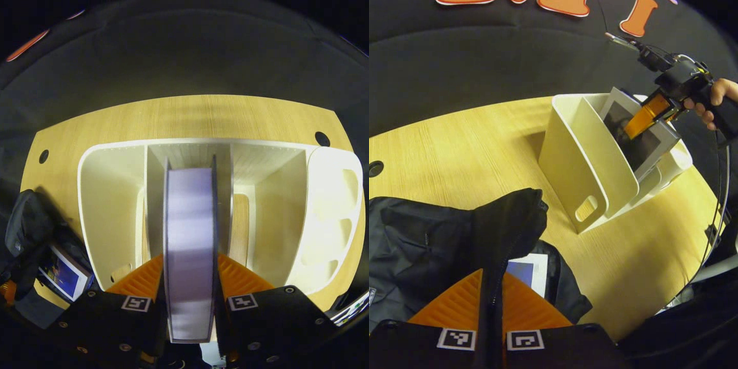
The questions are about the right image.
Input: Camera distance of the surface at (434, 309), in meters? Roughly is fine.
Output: About 0.07 m.
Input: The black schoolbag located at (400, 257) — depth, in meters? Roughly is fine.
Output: About 0.25 m.
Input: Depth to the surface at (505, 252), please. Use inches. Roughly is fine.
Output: About 5 in.
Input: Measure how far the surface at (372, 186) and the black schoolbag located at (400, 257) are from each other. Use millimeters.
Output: About 238 mm.
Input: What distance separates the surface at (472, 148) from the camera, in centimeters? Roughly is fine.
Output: About 47 cm.
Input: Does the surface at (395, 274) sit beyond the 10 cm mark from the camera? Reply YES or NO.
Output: YES.
